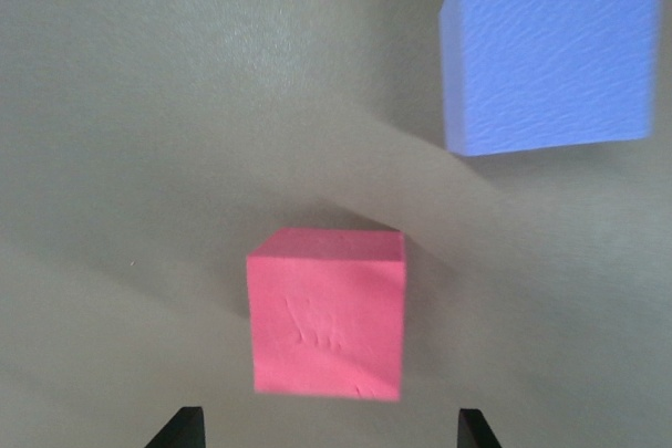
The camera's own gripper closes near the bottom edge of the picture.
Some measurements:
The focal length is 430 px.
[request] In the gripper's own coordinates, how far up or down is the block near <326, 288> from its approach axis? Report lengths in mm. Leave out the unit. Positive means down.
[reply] -55
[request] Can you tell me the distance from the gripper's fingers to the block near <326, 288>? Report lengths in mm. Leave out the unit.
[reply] 55
